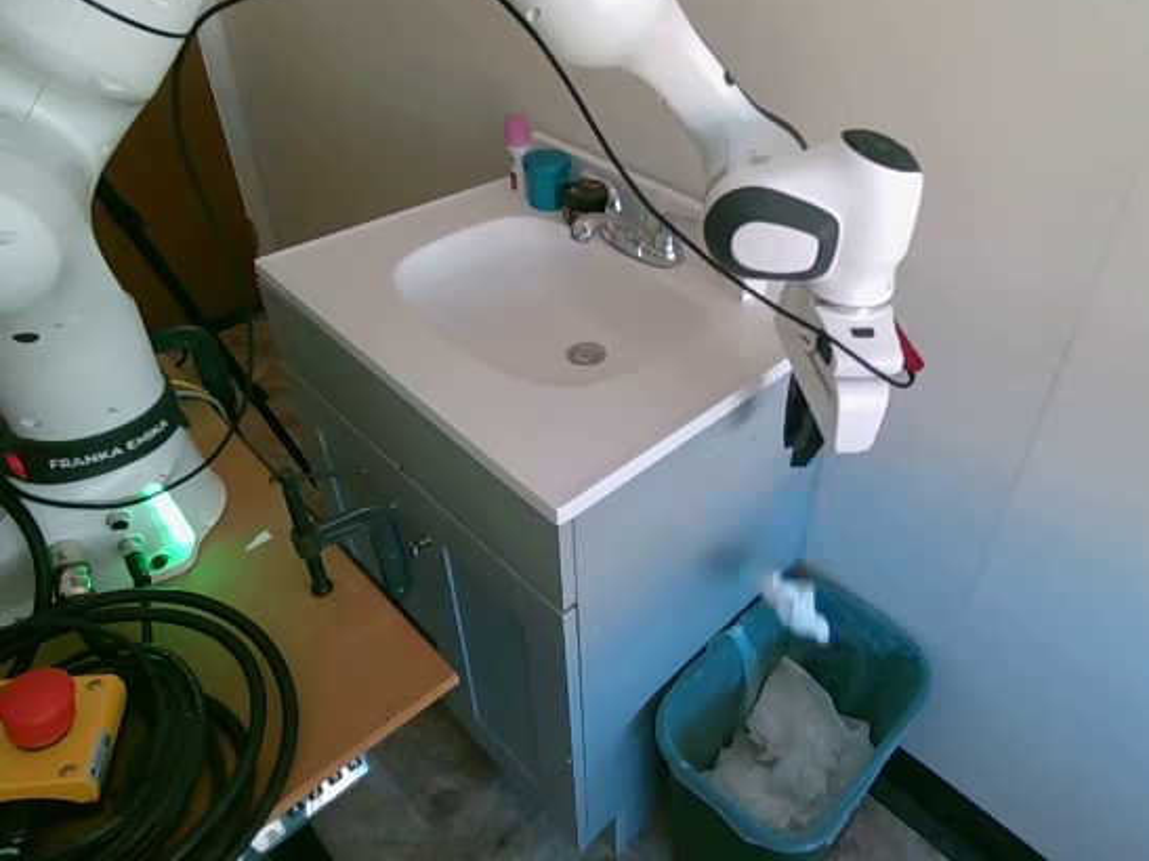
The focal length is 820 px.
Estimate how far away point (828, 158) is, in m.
0.65
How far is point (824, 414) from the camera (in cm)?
73.8
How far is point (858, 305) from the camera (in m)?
0.70
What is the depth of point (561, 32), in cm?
55.9
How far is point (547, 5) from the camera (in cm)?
54.5
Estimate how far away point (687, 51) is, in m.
0.68
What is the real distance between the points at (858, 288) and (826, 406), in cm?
11.1
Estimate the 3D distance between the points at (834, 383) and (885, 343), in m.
0.06
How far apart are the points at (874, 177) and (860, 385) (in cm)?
17.4
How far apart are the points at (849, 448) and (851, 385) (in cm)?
6.2
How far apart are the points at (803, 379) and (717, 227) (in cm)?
20.2
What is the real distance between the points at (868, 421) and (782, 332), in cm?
17.1
